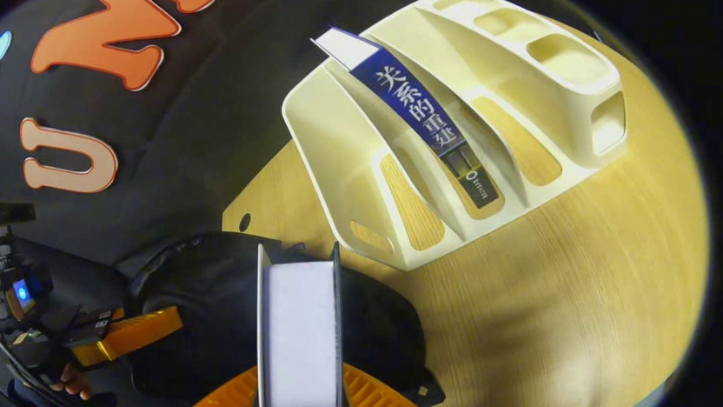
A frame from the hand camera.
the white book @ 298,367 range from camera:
9.0 cm.
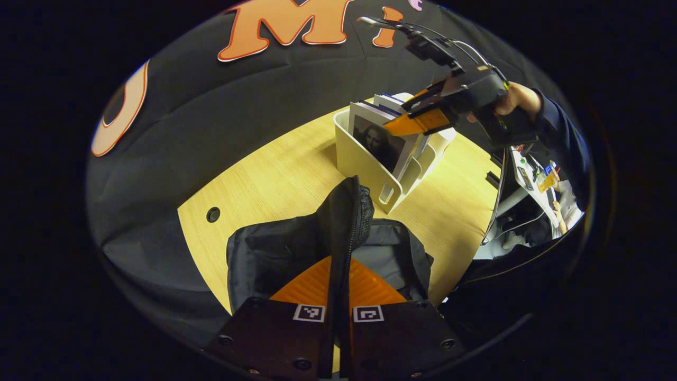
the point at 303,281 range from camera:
9.5 cm.
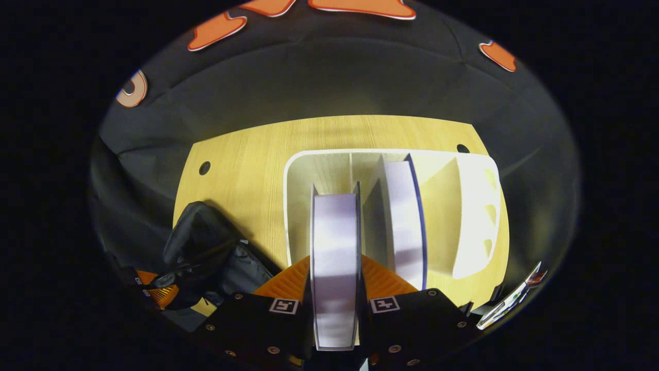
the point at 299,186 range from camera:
24.9 cm.
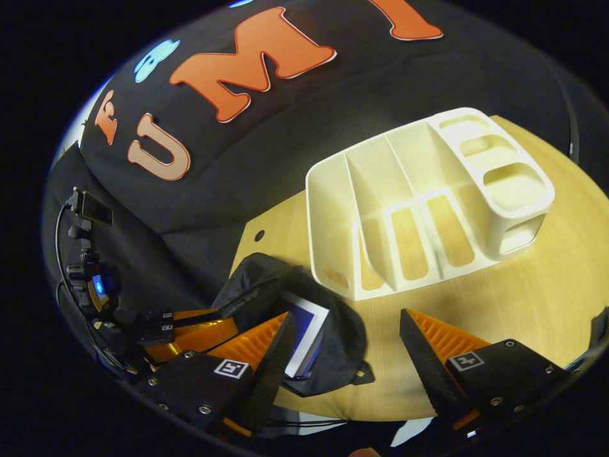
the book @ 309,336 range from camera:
30.9 cm.
